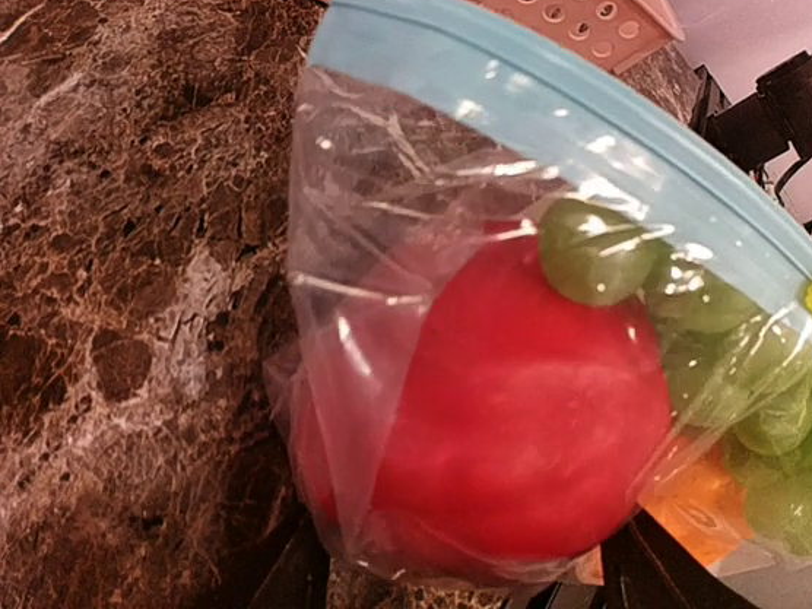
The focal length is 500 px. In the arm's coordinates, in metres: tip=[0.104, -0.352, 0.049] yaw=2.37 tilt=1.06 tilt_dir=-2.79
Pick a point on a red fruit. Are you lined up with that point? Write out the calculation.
Red fruit: pixel (523, 427)
Spot straight below the gripper: (466, 526)
Offset right in the picture ≈ -0.015 m, ignoring height (the point only appears right of the landing spot because of the viewpoint)
Offset up in the picture ≈ 0.016 m
Picture right, in the arm's axes = (cos(yaw), sin(yaw)) = (cos(2.37), sin(2.37)) = (-0.717, 0.697)
Picture up, in the arm's axes = (-sin(yaw), cos(yaw)) = (-0.697, -0.717)
Move = offset right × picture right + offset up × picture up = -0.015 × (-0.717, 0.697) + 0.016 × (-0.697, -0.717) = (0.000, -0.022) m
Goal = tip + move = (0.104, -0.352) + (0.000, -0.022) = (0.104, -0.374) m
Distance to move = √(0.000² + (-0.022)²) = 0.022 m
Lined up (within 0.02 m)? 0.022 ≥ 0.02, so no
